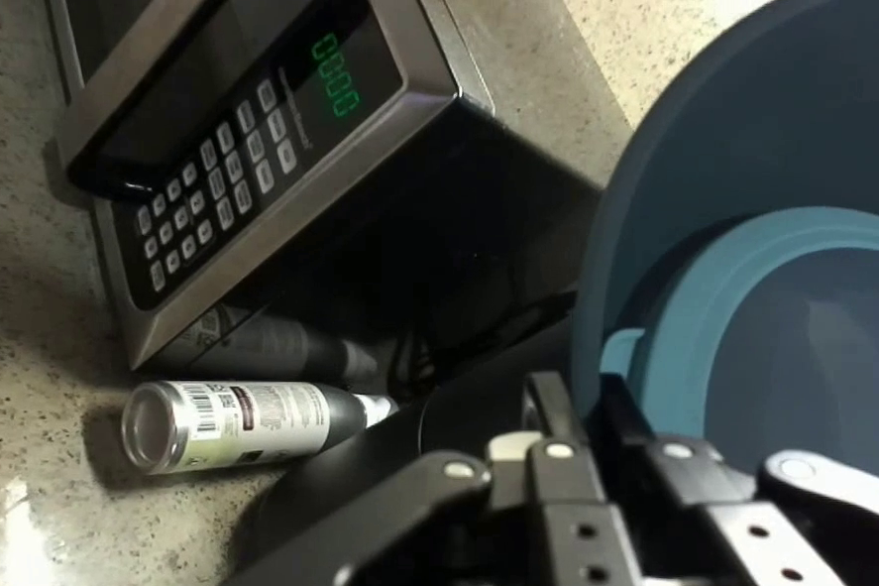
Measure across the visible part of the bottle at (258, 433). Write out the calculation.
Real size ≈ 5.0 cm
Opposite edges: (255, 381), (261, 462)
Apparent size = sqrt((261 - 255)^2 + (462 - 381)^2) = 81 px
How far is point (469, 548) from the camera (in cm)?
12.1
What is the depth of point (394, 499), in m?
0.114
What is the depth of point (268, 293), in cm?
39.1
